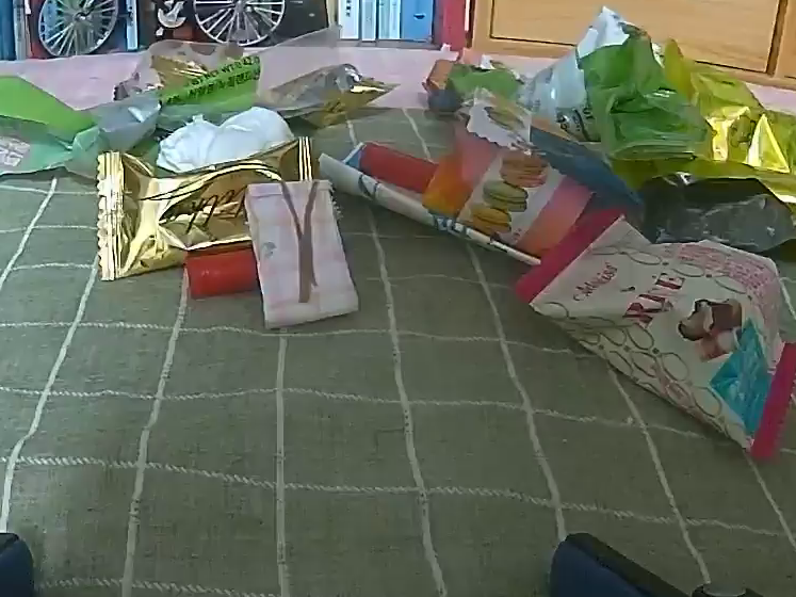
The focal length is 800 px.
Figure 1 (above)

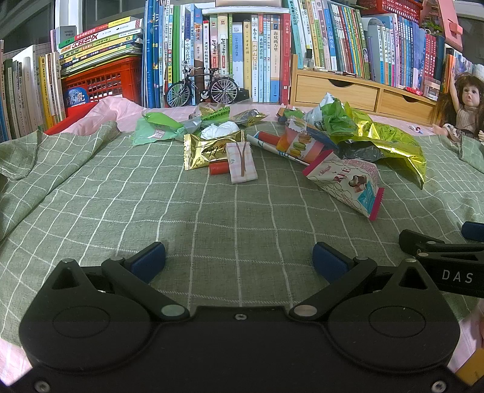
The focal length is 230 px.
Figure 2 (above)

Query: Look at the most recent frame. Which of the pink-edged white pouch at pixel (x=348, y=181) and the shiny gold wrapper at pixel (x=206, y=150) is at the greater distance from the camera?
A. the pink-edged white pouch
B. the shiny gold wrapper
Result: B
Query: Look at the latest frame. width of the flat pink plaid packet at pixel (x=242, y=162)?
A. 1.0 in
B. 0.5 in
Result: A
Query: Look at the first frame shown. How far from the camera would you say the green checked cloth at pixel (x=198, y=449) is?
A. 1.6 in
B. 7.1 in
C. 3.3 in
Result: B
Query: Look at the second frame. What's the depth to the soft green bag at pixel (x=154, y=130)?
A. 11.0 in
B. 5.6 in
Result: A
